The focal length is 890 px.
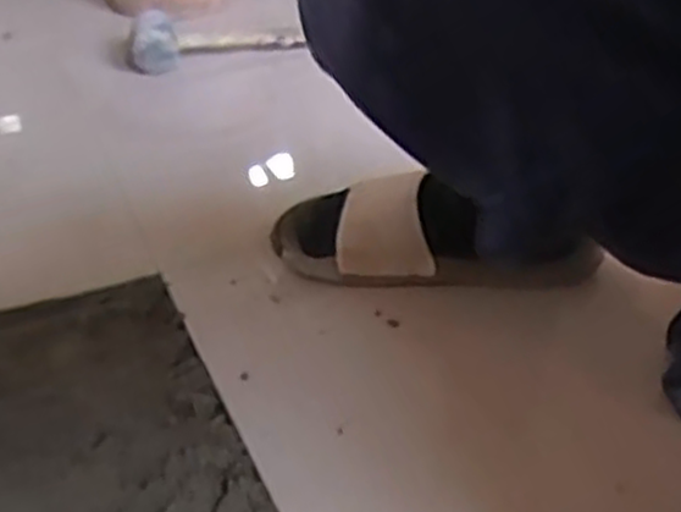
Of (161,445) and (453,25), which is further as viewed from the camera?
(161,445)

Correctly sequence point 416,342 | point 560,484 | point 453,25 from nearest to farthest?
point 453,25 → point 560,484 → point 416,342

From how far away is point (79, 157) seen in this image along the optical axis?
156.4cm

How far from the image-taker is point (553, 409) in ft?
2.09

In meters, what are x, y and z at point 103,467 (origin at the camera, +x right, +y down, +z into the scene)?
(-0.155, 0.139, 0.587)

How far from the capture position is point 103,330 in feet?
2.36

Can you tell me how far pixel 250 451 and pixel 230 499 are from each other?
0.151ft

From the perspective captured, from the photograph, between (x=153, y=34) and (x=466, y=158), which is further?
(x=153, y=34)

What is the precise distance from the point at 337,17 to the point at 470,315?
0.36m

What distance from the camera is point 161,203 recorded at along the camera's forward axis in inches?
62.84

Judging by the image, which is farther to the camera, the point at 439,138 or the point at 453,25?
the point at 439,138

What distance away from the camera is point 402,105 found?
426 millimetres

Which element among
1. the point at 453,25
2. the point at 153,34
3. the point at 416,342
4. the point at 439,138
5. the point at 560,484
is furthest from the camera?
the point at 153,34

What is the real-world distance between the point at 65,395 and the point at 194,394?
90 millimetres

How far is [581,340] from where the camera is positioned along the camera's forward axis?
2.266 feet

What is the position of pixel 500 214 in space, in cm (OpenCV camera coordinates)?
(8.2, -2.1, 45.4)

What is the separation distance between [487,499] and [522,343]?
16.0cm

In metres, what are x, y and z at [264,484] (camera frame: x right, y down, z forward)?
(-0.049, 0.147, 0.574)

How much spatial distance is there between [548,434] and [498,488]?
66 millimetres

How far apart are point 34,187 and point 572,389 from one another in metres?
1.18

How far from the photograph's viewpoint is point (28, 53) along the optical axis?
1.36 metres

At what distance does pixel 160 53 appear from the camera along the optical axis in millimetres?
1144

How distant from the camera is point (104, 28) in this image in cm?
135.1
